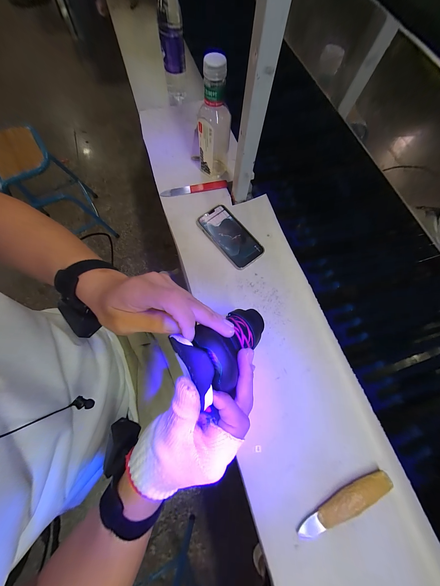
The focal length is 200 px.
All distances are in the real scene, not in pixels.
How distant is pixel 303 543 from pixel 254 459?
0.13m

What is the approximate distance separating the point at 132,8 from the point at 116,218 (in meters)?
0.93

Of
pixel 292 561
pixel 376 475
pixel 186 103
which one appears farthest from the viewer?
pixel 186 103

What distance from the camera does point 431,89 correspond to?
1.533ft

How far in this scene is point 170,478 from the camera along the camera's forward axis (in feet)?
0.57

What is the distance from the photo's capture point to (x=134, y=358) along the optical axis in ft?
1.44

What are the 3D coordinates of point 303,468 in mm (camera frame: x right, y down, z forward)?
(139, 291, 328)

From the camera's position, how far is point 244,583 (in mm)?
769

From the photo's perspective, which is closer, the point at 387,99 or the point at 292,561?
the point at 292,561

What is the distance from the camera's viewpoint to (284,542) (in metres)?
0.30

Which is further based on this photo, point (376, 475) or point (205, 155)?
point (205, 155)

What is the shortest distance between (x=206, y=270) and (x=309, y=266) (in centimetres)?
28.3

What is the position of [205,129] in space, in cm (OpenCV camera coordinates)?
(-3.0, -34.1, 41.3)

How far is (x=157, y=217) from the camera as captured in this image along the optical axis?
4.407 ft

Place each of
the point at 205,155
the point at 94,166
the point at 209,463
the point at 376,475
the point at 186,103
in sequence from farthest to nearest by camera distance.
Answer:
the point at 94,166, the point at 186,103, the point at 205,155, the point at 376,475, the point at 209,463

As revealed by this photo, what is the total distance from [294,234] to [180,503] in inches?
45.84

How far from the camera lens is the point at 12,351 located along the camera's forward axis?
0.722 ft

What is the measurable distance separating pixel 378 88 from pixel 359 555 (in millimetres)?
901

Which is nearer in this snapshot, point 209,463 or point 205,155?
point 209,463

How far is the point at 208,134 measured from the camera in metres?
0.42

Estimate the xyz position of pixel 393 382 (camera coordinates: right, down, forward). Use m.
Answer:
(0.393, 0.203, 0.449)

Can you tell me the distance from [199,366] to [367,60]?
48.8cm

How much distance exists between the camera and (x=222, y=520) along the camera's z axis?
84.0 cm
